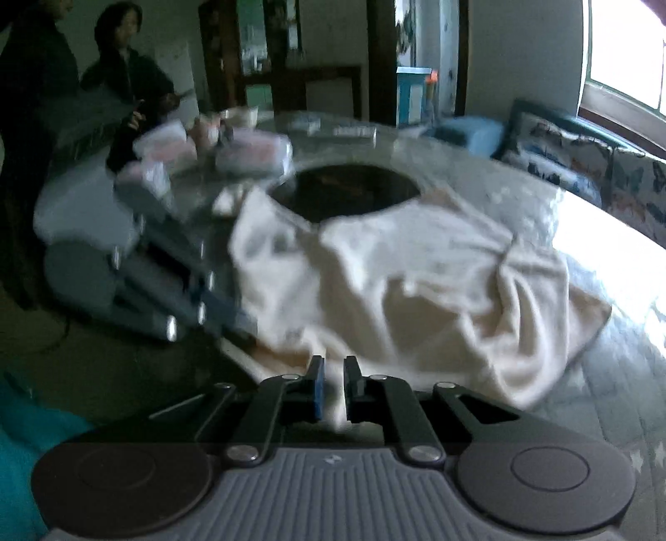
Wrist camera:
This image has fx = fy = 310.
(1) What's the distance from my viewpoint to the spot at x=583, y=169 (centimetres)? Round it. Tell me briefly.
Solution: From the lens, the spot at x=583, y=169 is about 115 cm away.
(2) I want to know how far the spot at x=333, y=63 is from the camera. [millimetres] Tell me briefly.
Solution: From where the picture was taken, the spot at x=333, y=63 is about 2060 mm away.
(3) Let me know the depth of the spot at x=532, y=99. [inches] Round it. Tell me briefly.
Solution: The spot at x=532, y=99 has a depth from the camera of 52 in.
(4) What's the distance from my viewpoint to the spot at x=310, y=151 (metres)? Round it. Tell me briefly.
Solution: The spot at x=310, y=151 lies at roughly 0.61 m from the camera.
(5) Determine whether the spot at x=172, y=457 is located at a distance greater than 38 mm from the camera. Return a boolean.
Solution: true
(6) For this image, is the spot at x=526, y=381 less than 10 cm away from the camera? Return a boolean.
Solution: false
